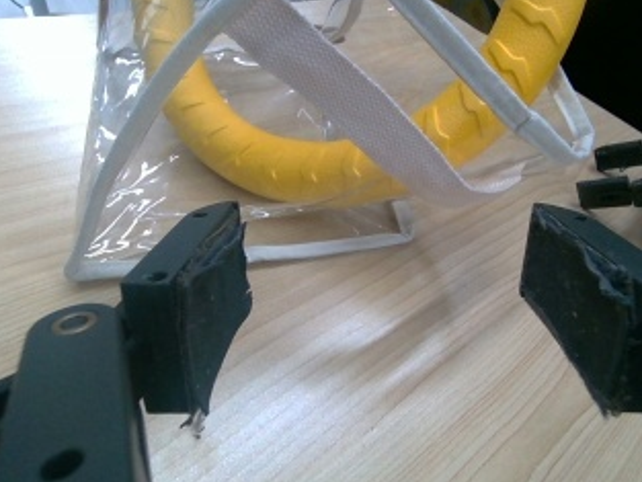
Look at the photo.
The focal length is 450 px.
What's the range from the camera to the spot at pixel (630, 161)?
[a] 18.2cm
[b] 39.1cm
Answer: [b] 39.1cm
What's the range from the camera to the spot at pixel (52, 212)?
[a] 56.0cm
[b] 27.0cm
[c] 115.8cm
Answer: [b] 27.0cm
What's the range from the camera to the woven white strap at (333, 87)?
[a] 8.6cm
[b] 33.7cm
[c] 4.3cm
[d] 17.0cm
Answer: [d] 17.0cm
